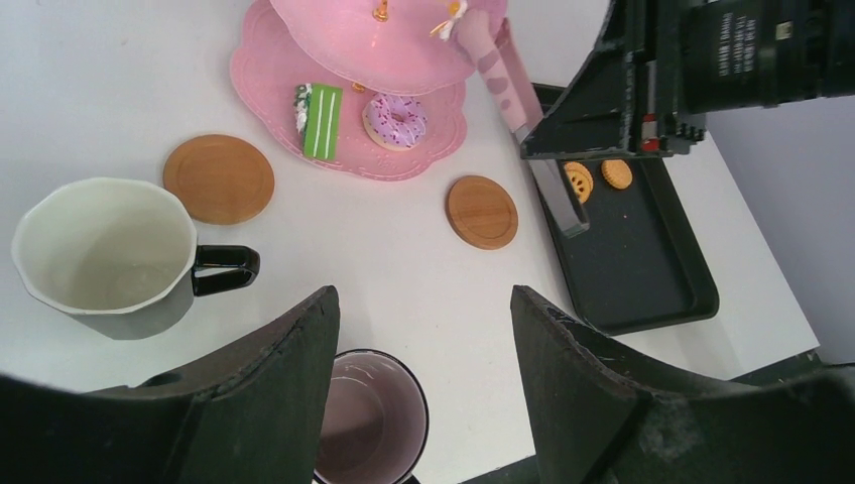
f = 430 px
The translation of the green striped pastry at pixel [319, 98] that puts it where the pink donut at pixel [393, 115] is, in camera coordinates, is 7 centimetres to the right, 0 centimetres down and 5 centimetres forward.
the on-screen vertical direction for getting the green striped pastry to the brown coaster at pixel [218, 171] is down
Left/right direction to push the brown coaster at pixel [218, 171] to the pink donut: right.
